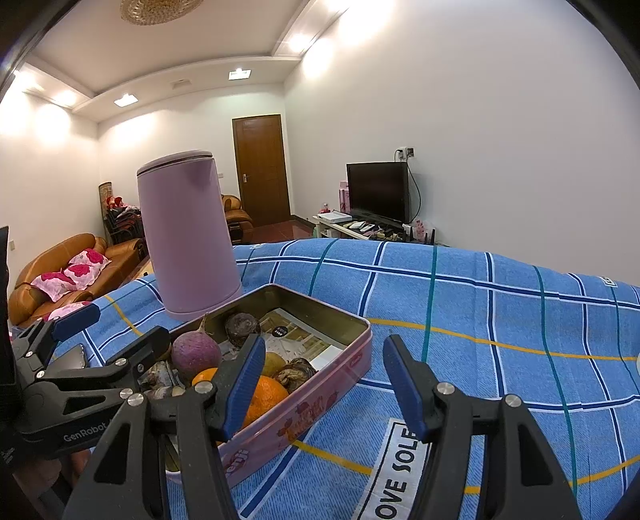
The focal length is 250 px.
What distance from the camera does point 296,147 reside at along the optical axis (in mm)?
3552

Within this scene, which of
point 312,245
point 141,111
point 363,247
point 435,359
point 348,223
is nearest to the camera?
point 435,359

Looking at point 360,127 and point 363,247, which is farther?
point 360,127

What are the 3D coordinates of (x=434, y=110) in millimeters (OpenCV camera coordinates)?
(725, -1069, 1202)

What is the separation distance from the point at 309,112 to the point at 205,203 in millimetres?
3310

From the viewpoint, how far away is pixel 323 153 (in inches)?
109.48

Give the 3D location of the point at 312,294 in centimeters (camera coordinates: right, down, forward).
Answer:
(-1.4, 2.5, 32.4)

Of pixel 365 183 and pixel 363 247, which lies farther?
pixel 365 183

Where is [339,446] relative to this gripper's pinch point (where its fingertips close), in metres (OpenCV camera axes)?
(0.011, 0.086, 0.016)

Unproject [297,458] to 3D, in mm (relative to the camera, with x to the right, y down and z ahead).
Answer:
(-18, 130, 138)

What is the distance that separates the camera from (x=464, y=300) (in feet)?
0.831

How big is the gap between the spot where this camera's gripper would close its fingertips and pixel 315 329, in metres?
0.145

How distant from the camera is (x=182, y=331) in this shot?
0.217 metres

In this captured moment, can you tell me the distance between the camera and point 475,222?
121.3cm

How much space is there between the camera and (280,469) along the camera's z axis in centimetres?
12.9

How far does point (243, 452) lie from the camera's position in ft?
0.379

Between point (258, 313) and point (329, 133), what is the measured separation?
2.795 m

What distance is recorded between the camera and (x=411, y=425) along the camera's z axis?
68mm

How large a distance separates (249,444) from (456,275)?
0.282 metres

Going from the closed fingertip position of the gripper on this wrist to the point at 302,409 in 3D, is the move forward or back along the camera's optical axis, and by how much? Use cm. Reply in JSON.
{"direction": "forward", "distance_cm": 2.1}

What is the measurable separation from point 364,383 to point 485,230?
1.358 meters

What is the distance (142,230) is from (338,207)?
2.939 m

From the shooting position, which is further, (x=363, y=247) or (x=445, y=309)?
(x=363, y=247)

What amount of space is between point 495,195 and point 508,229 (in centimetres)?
19.3

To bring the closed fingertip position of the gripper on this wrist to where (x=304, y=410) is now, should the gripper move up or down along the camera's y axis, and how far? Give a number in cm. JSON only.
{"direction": "down", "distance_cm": 5.7}

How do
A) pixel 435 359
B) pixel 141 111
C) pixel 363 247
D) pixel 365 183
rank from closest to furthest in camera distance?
pixel 435 359 → pixel 363 247 → pixel 365 183 → pixel 141 111

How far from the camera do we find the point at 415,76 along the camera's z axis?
119.7 cm
